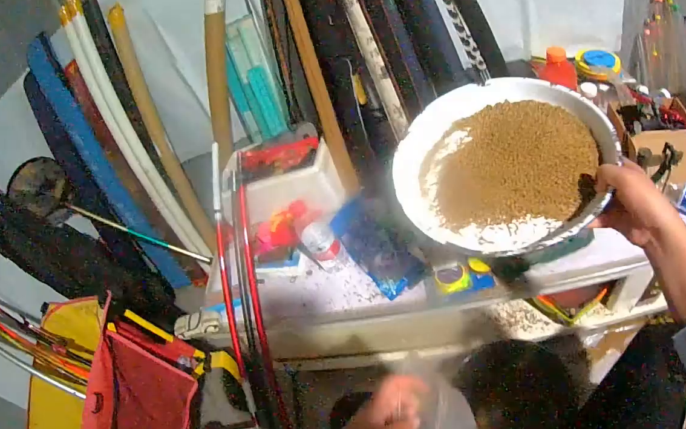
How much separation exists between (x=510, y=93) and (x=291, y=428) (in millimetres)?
827

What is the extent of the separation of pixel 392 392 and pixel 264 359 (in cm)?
48.1

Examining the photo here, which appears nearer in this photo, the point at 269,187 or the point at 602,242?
the point at 602,242

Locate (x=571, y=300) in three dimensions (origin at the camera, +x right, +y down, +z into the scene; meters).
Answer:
(0.542, 0.207, 0.751)

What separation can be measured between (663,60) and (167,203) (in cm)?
174.4

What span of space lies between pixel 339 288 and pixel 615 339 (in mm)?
790

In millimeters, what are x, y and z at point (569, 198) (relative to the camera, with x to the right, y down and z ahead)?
(242, -20, 345)

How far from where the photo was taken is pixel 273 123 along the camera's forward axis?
3.558ft

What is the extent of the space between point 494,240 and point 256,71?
90.2cm

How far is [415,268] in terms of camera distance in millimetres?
724

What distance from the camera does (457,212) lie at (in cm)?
40.9

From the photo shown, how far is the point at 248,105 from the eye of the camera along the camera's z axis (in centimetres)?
112.3

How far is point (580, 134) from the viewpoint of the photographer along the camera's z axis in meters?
0.364

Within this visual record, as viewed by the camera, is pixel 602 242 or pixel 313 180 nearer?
pixel 602 242

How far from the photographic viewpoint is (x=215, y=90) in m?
1.059

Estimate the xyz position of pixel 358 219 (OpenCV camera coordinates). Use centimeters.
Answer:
(3.4, 1.0, 81.8)

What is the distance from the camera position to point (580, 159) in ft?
1.147

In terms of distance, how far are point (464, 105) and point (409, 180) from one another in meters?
0.141

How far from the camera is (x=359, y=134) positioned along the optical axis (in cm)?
83.7

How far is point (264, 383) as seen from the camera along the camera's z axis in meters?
0.802
